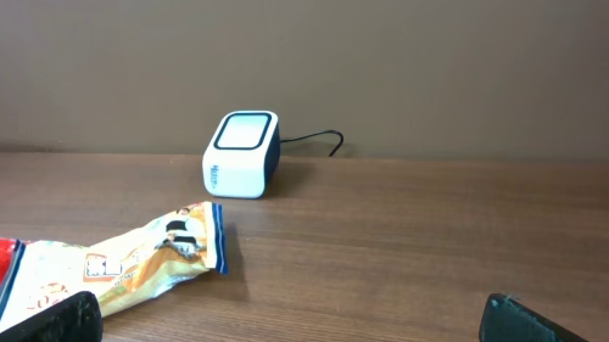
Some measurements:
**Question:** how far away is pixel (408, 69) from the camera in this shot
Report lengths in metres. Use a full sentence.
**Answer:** Seen from the camera, pixel (408, 69) lies at a depth of 0.567 meters.

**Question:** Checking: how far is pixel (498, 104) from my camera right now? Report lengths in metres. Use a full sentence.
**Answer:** The camera is separated from pixel (498, 104) by 0.560 meters.

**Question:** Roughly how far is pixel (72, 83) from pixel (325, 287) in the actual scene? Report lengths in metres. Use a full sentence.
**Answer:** The segment joining pixel (72, 83) and pixel (325, 287) has a length of 0.618 meters.

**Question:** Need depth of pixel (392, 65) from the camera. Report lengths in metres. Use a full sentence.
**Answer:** The distance between the camera and pixel (392, 65) comes out to 0.568 meters.

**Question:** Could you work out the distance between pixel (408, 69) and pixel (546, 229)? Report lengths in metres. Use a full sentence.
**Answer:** The segment joining pixel (408, 69) and pixel (546, 229) has a length of 0.272 meters.

